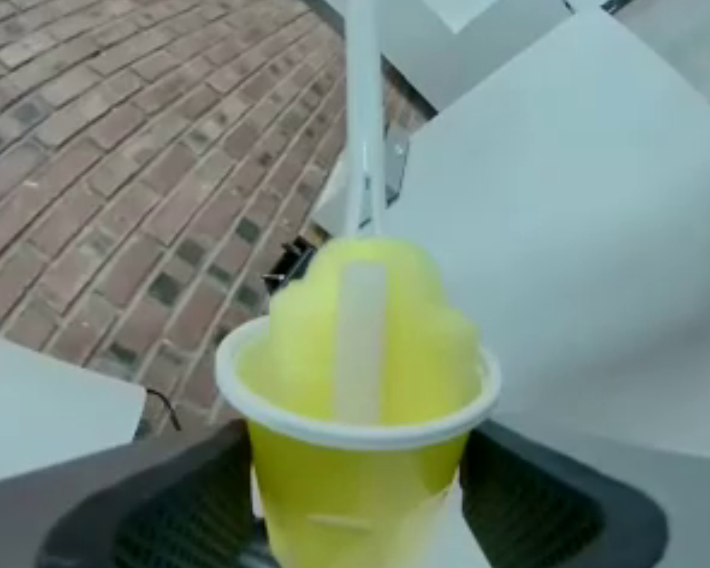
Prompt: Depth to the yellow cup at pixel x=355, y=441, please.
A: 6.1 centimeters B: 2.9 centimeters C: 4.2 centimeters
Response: A

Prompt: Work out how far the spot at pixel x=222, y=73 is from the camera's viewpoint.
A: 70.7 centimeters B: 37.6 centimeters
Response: A

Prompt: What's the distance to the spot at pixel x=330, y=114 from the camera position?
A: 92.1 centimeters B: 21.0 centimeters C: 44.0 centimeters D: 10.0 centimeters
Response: A

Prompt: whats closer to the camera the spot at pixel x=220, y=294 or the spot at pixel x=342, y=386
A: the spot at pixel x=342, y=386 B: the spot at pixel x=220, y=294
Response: A

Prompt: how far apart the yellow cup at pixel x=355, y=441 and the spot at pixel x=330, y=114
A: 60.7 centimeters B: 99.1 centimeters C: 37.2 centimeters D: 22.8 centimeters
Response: B

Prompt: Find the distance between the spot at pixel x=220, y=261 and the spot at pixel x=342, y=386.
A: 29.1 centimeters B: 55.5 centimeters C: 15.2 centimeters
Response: B

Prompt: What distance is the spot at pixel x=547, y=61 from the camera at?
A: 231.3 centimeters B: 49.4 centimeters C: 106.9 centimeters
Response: B

